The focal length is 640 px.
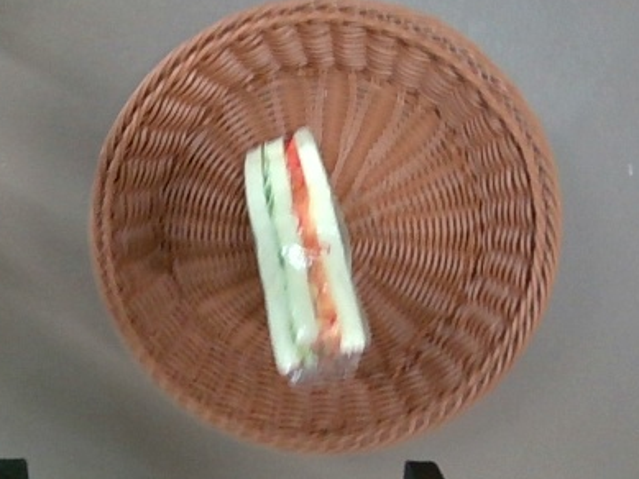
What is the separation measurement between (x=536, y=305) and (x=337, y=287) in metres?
0.138

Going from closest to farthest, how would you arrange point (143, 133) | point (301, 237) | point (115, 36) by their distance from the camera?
point (301, 237), point (143, 133), point (115, 36)

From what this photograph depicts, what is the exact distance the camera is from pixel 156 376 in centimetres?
41.8

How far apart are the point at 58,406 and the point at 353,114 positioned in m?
0.323

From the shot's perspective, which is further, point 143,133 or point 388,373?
point 388,373

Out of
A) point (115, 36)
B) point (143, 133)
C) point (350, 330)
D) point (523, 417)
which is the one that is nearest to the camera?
point (350, 330)

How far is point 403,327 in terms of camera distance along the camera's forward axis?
0.456 meters

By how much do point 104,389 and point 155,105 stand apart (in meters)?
0.234

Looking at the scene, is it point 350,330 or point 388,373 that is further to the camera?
point 388,373

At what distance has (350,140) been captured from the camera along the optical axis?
0.423 meters

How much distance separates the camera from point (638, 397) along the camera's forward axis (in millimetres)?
482

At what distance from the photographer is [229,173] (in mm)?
427

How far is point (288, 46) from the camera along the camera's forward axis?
392 millimetres

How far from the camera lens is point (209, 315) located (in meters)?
0.455

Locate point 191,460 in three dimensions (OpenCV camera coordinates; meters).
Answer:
(-0.104, 0.178, 0.500)

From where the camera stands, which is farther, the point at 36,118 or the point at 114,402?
the point at 114,402

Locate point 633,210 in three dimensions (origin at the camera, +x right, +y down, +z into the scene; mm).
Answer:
(212, -19, 450)

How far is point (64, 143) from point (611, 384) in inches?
17.06

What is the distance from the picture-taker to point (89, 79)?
1.414 feet

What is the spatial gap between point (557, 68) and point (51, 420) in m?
0.454

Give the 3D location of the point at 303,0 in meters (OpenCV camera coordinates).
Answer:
(-0.010, -0.136, 0.367)

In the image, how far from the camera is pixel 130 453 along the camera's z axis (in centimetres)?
49.9

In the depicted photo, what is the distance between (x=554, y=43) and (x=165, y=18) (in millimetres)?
253
